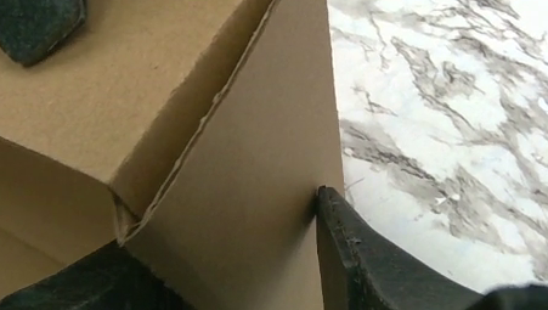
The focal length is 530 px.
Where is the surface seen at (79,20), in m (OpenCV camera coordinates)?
(-0.029, -0.020, 0.079)

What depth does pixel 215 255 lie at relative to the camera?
0.10m

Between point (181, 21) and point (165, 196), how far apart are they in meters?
0.03

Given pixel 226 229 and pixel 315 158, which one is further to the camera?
pixel 315 158

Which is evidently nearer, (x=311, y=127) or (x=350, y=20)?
(x=311, y=127)

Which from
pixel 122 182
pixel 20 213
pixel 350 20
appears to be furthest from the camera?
pixel 350 20

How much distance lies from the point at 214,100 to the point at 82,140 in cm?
2.1

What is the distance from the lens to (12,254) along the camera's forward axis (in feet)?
0.88

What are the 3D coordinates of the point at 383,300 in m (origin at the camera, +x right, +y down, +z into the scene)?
(0.014, 0.019, 0.070)

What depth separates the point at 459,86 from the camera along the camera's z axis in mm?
348

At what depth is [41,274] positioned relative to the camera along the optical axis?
263 millimetres

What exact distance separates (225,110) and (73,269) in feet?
0.12

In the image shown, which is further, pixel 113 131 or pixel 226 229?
pixel 226 229

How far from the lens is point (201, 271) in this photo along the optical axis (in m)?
0.10

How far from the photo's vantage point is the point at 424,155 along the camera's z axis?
315 mm

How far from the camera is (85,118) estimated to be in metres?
0.07

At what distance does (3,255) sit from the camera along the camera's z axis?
0.27 m

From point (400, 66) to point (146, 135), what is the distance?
0.31 metres

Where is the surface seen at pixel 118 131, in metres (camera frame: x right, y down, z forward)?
(-0.021, -0.003, 0.073)

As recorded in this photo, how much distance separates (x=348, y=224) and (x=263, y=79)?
37 mm

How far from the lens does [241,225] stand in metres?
0.11

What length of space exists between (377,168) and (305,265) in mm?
159

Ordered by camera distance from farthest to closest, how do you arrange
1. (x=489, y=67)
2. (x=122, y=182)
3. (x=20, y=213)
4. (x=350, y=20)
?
(x=350, y=20)
(x=489, y=67)
(x=20, y=213)
(x=122, y=182)
